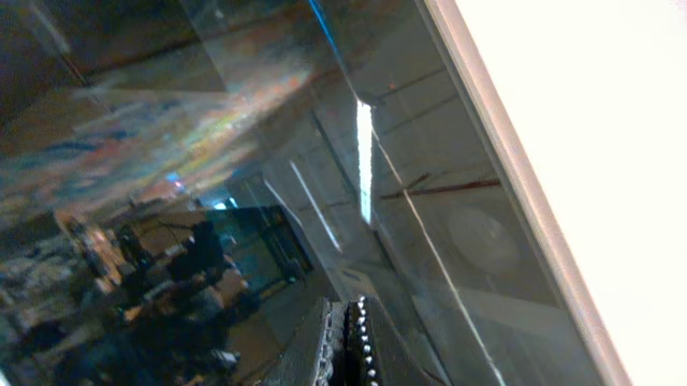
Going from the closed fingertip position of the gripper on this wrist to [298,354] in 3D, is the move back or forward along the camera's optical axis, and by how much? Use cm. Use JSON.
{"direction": "back", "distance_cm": 3.2}

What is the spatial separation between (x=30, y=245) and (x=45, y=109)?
10.58 inches

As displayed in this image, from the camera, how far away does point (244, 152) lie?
2.977 feet

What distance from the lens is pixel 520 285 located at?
122.0cm

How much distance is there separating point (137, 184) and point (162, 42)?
305mm

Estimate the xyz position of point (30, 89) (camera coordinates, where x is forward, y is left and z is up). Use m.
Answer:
(0.580, 0.530, 0.175)

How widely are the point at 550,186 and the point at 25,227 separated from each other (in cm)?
103.8

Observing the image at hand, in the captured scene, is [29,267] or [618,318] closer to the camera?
[29,267]

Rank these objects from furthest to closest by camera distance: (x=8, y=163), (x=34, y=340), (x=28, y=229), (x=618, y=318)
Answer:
(x=618, y=318) > (x=34, y=340) > (x=28, y=229) > (x=8, y=163)

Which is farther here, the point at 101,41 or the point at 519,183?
the point at 519,183

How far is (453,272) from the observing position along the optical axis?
135.5 centimetres

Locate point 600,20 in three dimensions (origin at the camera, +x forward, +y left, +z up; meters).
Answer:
(0.578, -0.427, 0.290)

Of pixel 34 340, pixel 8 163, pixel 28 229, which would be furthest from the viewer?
pixel 34 340

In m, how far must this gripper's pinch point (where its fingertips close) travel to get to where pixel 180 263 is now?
0.872

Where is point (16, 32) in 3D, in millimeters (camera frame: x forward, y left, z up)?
(552, 525, 256)

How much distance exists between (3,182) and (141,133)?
0.233 m

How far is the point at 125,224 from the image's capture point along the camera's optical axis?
30.23 inches

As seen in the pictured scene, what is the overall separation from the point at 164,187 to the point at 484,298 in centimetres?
116.7

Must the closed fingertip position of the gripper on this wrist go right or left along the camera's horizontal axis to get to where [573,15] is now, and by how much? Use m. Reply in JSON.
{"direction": "right", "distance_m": 0.392}

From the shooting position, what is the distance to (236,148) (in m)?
0.882

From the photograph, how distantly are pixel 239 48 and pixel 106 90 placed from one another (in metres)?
0.281

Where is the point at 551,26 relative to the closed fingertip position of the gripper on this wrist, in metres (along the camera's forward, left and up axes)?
(0.519, -0.366, 0.332)

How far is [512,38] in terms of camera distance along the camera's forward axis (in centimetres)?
65.1

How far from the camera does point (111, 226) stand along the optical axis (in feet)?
2.464

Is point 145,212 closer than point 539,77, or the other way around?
point 539,77

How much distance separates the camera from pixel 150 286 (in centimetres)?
81.7

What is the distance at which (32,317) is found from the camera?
69.1 cm
